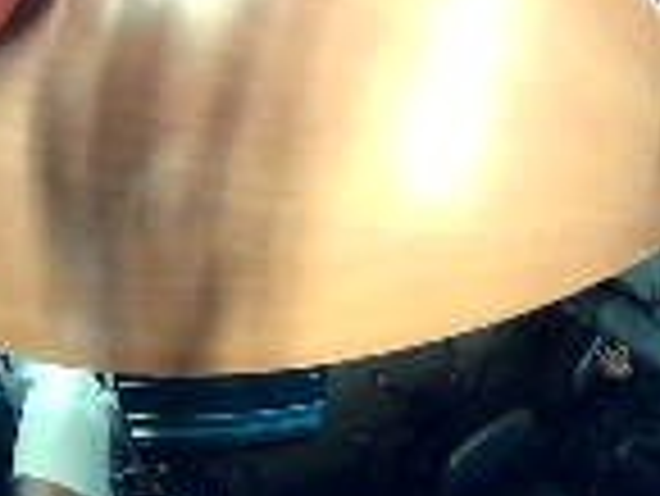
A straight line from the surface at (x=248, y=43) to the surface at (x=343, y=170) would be 4.9 in long.
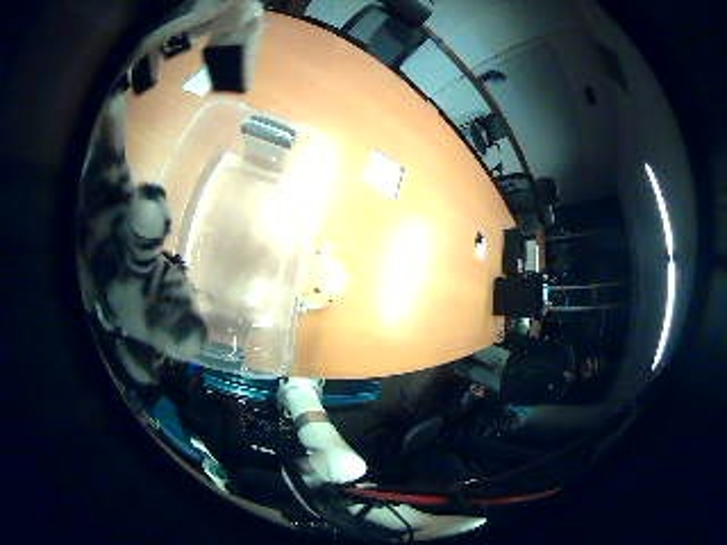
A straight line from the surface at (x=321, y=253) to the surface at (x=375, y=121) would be 21.7 in long.
